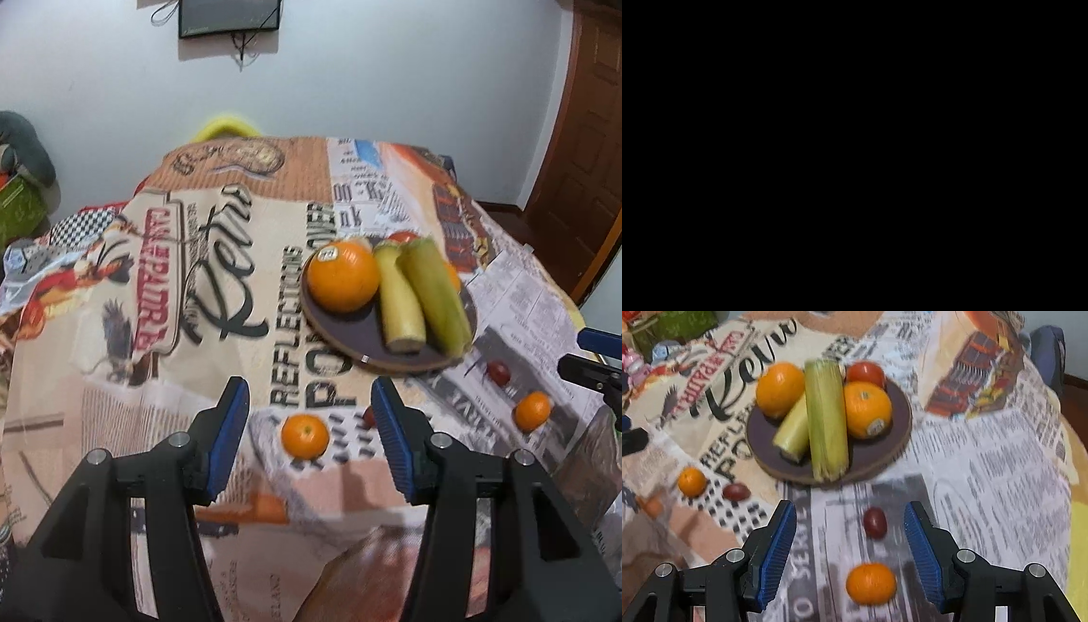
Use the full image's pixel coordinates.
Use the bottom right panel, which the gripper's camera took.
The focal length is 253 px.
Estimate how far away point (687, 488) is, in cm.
23.1
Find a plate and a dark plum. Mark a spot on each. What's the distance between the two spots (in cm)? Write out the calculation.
Plate: at (897, 429), depth ~ 27.0 cm
Dark plum: at (875, 522), depth ~ 20.5 cm
Difference across the image ~ 8.7 cm
Depth difference = 27.0 - 20.5 = 6.5 cm
Distance = sqrt(difference across the image**2 + depth difference**2) = sqrt(8.7**2 + 6.5**2) = 10.9 cm
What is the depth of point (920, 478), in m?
0.244
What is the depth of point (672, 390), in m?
0.359
